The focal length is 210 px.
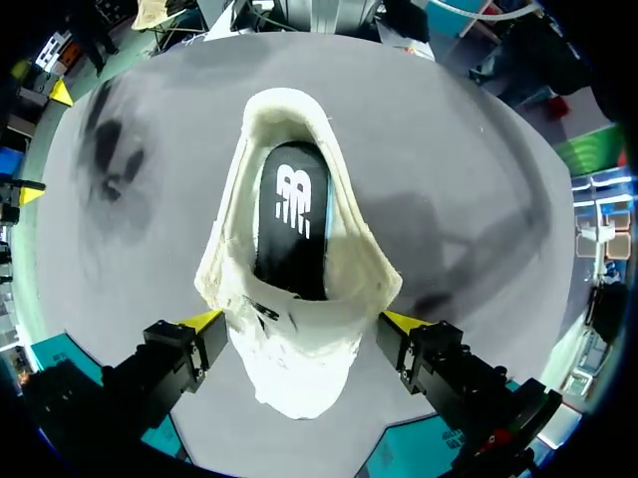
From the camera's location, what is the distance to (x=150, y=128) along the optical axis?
20.1 cm

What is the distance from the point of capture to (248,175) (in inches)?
5.45

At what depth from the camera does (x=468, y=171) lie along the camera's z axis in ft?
0.72

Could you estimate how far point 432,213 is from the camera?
0.22 meters

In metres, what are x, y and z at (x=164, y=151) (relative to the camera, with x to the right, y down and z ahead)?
(-0.185, -0.109, 0.203)

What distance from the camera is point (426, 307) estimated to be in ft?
0.71

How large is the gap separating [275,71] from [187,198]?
0.20 meters

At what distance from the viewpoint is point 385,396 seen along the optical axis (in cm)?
21.3

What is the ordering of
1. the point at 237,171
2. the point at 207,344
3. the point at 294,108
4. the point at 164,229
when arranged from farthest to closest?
the point at 164,229, the point at 237,171, the point at 294,108, the point at 207,344

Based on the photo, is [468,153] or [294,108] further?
[468,153]

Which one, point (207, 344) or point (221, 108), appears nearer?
point (207, 344)

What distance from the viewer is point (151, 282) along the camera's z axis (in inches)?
7.95

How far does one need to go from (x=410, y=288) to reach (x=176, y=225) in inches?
10.74

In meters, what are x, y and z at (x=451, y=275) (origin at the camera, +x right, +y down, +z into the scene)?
(0.172, 0.046, 0.217)

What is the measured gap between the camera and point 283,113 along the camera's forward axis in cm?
10.5

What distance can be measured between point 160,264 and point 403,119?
0.34m
